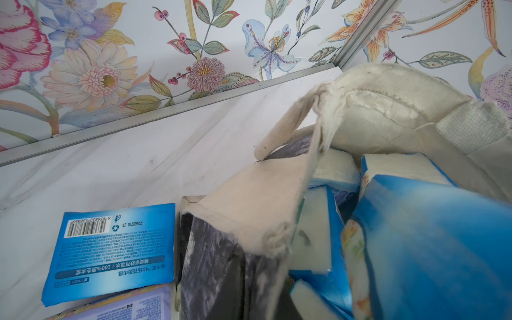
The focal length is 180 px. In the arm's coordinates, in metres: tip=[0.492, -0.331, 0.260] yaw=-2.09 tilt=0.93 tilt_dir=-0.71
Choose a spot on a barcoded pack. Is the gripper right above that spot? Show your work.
Barcoded pack: pixel (114, 248)
Spot straight below the gripper: (218, 249)
Gap right in the picture ≈ -0.130 m
Gap up in the picture ≈ 0.003 m
Picture right, in the arm's axes = (cos(yaw), sin(yaw)) = (cos(-2.09), sin(-2.09)) = (-0.496, -0.868)
Picture up, in the arm's axes = (-sin(yaw), cos(yaw)) = (0.868, -0.496)
Move = gap right × picture right + gap up × picture up = -0.130 × (-0.496, -0.868) + 0.003 × (0.868, -0.496) = (0.067, 0.111) m
Goal = tip + move = (0.492, -0.331) + (0.067, 0.111) = (0.559, -0.220) m
Distance to move = √(0.067² + 0.111²) = 0.130 m
Lined up (within 0.02 m)? 0.130 ≥ 0.02, so no
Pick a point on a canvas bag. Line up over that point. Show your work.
Canvas bag: pixel (386, 109)
Spot straight below the gripper: (218, 249)
Gap right in the picture ≈ 0.131 m
Gap up in the picture ≈ 0.115 m
Picture right, in the arm's axes = (cos(yaw), sin(yaw)) = (cos(-2.09), sin(-2.09)) = (-0.496, -0.868)
Picture up, in the arm's axes = (-sin(yaw), cos(yaw)) = (0.868, -0.496)
Move = gap right × picture right + gap up × picture up = 0.131 × (-0.496, -0.868) + 0.115 × (0.868, -0.496) = (0.035, -0.171) m
Goal = tip + move = (0.492, -0.331) + (0.035, -0.171) = (0.527, -0.502) m
Distance to move = √(0.035² + (-0.171)²) = 0.175 m
Lined up before moving (within 0.02 m)? 0.175 ≥ 0.02, so no
